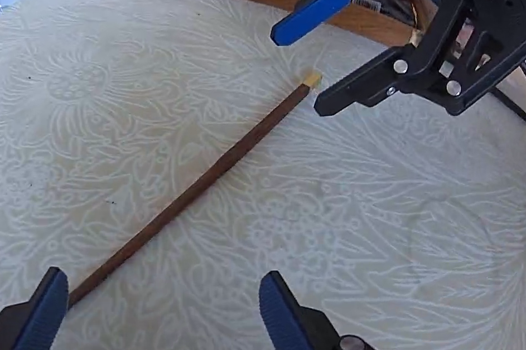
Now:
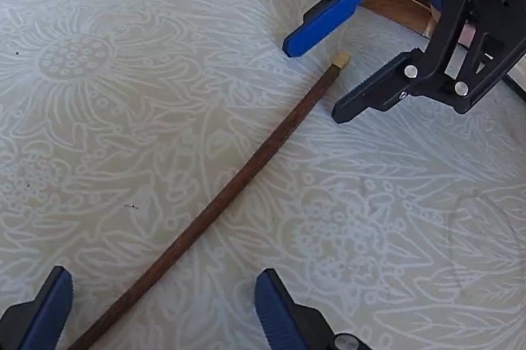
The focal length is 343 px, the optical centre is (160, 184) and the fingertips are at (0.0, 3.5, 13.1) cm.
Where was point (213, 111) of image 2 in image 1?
[188, 126]
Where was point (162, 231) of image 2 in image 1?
[134, 222]
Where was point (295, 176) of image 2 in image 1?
[254, 180]
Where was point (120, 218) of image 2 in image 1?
[101, 211]
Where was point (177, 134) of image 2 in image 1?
[155, 145]
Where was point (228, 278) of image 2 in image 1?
[185, 262]
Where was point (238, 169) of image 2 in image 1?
[202, 172]
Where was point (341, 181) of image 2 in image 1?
[298, 185]
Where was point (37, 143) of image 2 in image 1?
[41, 152]
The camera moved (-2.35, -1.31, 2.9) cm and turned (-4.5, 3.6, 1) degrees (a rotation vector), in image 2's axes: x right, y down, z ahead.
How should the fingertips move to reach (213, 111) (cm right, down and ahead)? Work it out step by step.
Match in image 1: (188, 126)
Lens distortion: small
Corrected for the turn = (188, 126) rotated by (4.5, -3.6, -1) degrees = (165, 98)
Shift in x = 165 - 213 = -48 px
Pixels from centre = 165 - 160 = 5 px
Depth = (focal length · move right - pixels from centre · move ahead) / shift = (343 · (-2.35) - 5 · 2.9) / (-48) = (-806.05 - 14.5) / (-48) = -820.55 / (-48) = 17.1 cm
Right of the camera ≈ 2.7 cm
Down from the camera ≈ -3.8 cm
From the fingertips = (right, down, depth) - fingertips = (2.7, -3.8, 17.1) - (0.0, 3.5, 13.1) = (2.7, -7.3, 4.0) cm
Between the fingers? no
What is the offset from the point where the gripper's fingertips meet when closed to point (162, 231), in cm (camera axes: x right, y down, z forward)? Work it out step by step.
Match in image 1: (134, 222)
Lens distortion: small
Corrected for the turn = (134, 222) rotated by (4.5, -3.6, -1) degrees = (113, 196)
Shift in x = 113 - 162 = -49 px
Pixels from centre = 113 - 160 = -47 px
Depth = (focal length · move right - pixels from centre · move ahead) / shift = (343 · (-2.35) - (-47) · 2.9) / (-49) = (-806.05 - (-136.3)) / (-49) = -669.75 / (-49) = 13.7 cm
Right of the camera = (x - centre x) · depth / focal length = (162 - 160) · 13.7 / 343 = 0.1 cm
Down from the camera = (y - centre y) · depth / focal length = (231 - 184) · 13.7 / 343 = 1.9 cm
From the fingertips = (right, down, depth) - fingertips = (0.1, 1.9, 13.7) - (0.0, 3.5, 13.1) = (0.1, -1.6, 0.6) cm
Between the fingers? maybe
